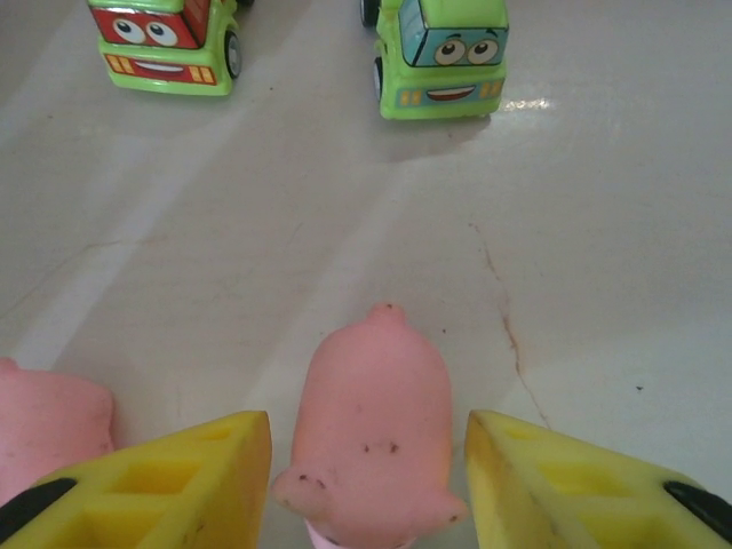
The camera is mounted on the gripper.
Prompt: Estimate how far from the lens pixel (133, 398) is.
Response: Looks like 10.3 centimetres.

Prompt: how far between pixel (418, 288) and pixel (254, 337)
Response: Close to 4.0 centimetres.

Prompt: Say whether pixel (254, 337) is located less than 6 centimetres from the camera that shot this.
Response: no

